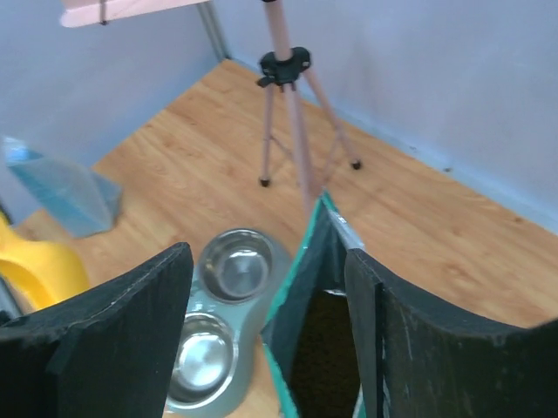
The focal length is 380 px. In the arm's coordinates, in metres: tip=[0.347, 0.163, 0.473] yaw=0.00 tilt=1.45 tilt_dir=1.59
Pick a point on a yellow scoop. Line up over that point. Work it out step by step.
Yellow scoop: at (40, 266)
Going straight down, the gripper lands at: (328, 391)
Gap right in the picture ≈ -0.187 m
Gap up in the picture ≈ 0.044 m
Picture right, in the arm's axes = (cos(yaw), sin(yaw)) = (cos(0.00), sin(0.00)) = (1.000, 0.000)
Picture up, in the arm's axes = (-sin(yaw), cos(yaw)) = (0.000, 1.000)
Move = gap right × picture right + gap up × picture up = -0.187 × (1.000, 0.000) + 0.044 × (0.000, 1.000) = (-0.187, 0.044) m
Target = tip + move = (0.347, 0.163) + (-0.187, 0.044) = (0.160, 0.207) m
Distance to move = √((-0.187)² + 0.044²) = 0.192 m
Lined up already (within 0.02 m)? 0.192 ≥ 0.02, so no
